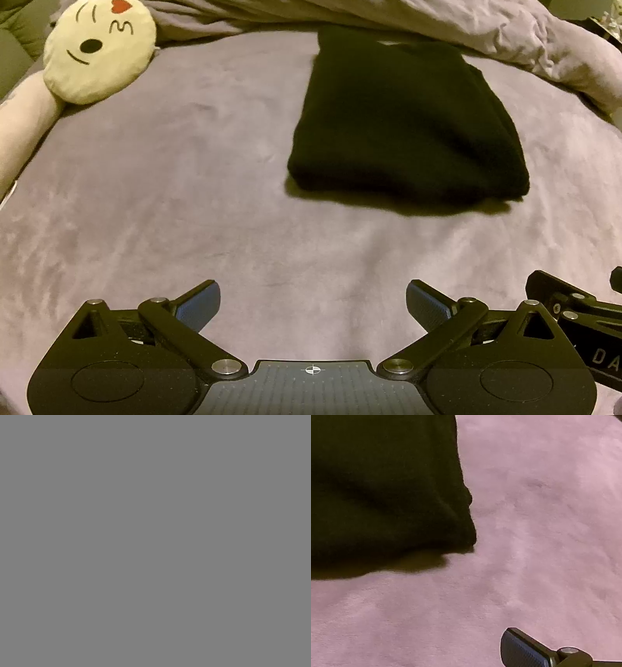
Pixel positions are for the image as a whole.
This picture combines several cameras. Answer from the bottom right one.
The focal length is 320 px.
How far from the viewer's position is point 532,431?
52.5cm

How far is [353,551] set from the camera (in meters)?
0.28

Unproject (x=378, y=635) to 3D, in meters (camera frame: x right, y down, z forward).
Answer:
(-0.070, 0.078, 0.253)

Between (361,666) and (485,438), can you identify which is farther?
(485,438)

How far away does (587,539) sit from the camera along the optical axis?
1.201ft

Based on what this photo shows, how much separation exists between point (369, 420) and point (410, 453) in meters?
0.09

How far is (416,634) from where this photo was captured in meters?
0.26

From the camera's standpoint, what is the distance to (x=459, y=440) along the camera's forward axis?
0.48 meters

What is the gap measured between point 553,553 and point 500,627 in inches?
4.42

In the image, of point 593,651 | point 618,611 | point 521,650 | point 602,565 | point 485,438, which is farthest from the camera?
point 485,438

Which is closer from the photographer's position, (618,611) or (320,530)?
(320,530)

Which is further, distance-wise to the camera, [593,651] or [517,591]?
[517,591]

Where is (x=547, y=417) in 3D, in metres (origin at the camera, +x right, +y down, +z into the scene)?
(0.159, -0.228, 0.573)

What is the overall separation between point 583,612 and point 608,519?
0.15 meters

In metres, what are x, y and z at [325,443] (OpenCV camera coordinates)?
(-0.141, -0.103, 0.306)

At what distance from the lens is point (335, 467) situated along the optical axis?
0.950 ft

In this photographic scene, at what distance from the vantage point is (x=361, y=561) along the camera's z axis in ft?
0.98

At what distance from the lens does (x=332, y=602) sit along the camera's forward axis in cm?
26.5

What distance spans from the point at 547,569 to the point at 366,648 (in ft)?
0.62

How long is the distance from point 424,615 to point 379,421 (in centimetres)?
23.0

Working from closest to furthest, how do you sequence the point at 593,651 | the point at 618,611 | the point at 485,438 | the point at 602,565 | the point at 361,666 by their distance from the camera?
the point at 361,666 → the point at 593,651 → the point at 618,611 → the point at 602,565 → the point at 485,438

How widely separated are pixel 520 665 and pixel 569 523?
0.963 ft

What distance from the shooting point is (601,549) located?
0.36 m
